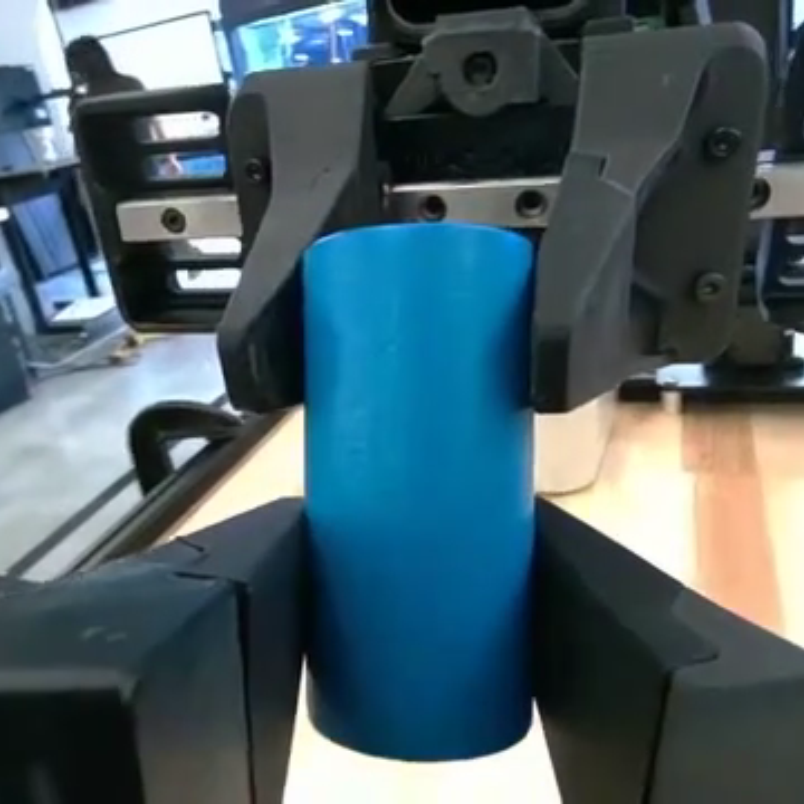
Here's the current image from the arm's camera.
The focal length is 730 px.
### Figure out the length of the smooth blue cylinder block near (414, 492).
2.5 inches.

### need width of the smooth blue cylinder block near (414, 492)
1.1 inches.

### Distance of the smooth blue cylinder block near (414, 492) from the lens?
3.4 inches.

